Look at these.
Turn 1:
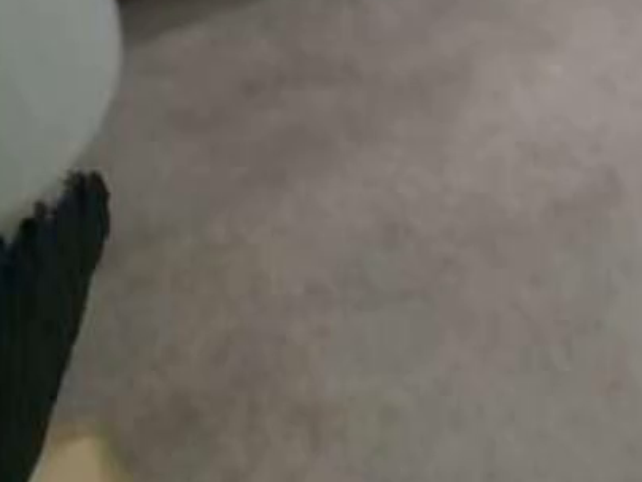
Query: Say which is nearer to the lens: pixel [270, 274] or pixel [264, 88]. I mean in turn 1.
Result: Pixel [270, 274] is nearer.
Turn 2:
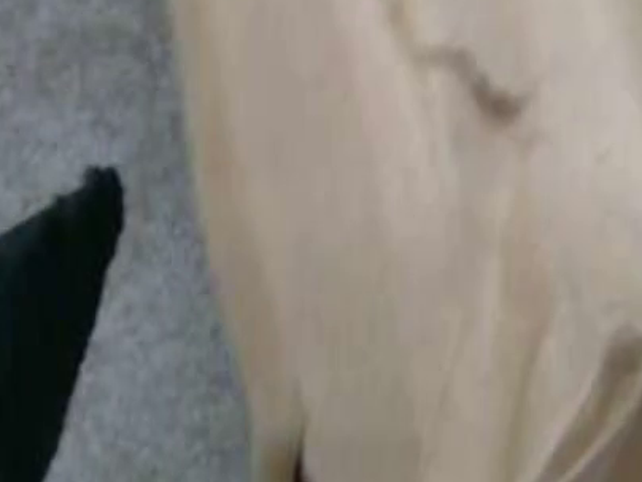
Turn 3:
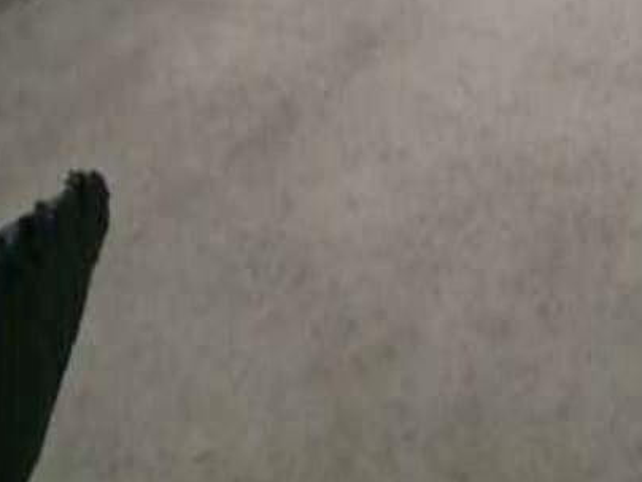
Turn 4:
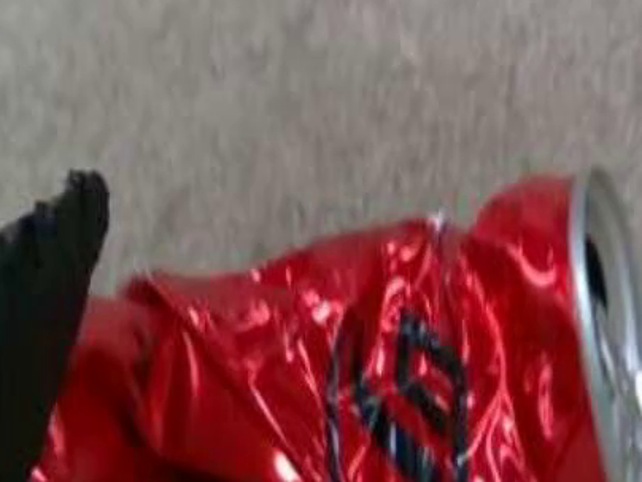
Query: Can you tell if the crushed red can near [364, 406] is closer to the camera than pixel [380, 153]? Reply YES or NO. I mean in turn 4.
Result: YES
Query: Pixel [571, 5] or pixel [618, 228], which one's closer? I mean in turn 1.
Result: Pixel [618, 228], it seems.
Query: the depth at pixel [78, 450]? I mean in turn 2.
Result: Estimated at 20.1 cm.
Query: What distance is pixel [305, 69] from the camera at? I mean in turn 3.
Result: Depth: 75.5 cm.
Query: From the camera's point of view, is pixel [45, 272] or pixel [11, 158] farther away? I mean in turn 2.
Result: Pixel [11, 158] is more distant.
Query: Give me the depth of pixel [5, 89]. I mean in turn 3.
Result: Its depth is about 85.2 cm.
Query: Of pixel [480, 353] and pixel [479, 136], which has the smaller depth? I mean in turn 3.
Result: I'd say pixel [480, 353].
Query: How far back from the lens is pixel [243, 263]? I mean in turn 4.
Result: Estimated at 17.5 cm.
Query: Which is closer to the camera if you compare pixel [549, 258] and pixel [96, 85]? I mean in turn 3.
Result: Pixel [549, 258] is the nearer one.
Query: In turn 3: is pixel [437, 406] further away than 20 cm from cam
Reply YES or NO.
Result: YES
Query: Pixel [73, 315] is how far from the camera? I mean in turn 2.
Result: Around 11.2 cm.
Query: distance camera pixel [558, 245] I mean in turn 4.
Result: That's 11.8 cm.
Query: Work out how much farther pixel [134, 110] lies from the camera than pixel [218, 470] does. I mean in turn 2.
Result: Something like 6.3 cm.
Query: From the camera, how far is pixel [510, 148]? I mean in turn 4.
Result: Approximately 17.5 cm.
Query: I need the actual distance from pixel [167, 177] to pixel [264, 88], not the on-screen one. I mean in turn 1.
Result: About 15.5 cm.
